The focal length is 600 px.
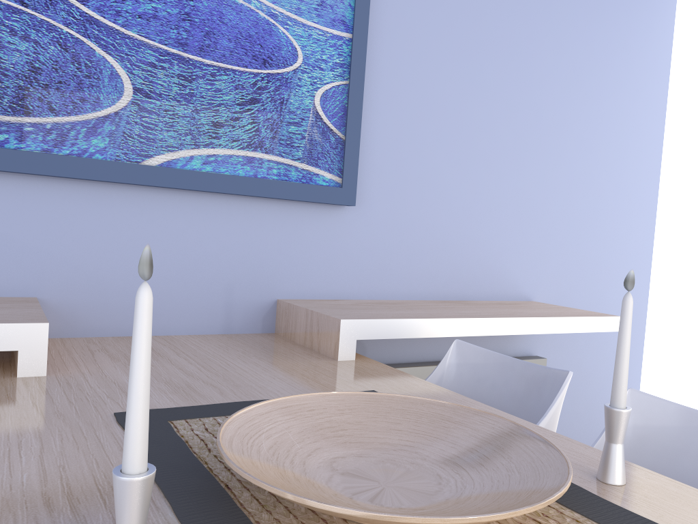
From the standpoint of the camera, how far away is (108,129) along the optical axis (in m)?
1.77

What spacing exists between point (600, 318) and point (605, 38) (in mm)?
1450

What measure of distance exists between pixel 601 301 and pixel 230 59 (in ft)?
7.17

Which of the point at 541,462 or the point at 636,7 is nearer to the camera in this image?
the point at 541,462

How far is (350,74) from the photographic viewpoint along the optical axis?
216 cm

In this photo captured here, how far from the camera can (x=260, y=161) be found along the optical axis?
6.60ft

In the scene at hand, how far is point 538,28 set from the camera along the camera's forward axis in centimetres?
270

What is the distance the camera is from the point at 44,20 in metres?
1.67

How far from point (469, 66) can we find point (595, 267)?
4.01 ft

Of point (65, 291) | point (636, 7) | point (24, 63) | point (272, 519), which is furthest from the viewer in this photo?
point (636, 7)

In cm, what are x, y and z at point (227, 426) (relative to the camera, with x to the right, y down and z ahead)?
(-18, 24, 88)

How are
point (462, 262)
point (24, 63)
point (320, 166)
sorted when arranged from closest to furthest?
point (24, 63) → point (320, 166) → point (462, 262)

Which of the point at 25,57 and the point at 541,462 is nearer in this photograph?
the point at 541,462

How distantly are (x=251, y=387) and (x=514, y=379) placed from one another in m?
0.76

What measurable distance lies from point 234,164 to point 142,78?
14.8 inches

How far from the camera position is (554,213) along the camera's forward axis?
2.85 metres

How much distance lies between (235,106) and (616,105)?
2.02m

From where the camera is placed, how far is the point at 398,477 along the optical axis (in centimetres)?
91

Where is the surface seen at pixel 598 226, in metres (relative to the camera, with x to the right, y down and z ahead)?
(1.24, -0.18, 3.01)

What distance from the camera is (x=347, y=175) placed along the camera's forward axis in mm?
2183

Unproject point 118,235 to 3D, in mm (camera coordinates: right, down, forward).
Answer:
(-712, -81, 1871)

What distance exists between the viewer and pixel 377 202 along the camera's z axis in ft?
7.68

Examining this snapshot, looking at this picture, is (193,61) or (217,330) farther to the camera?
(217,330)
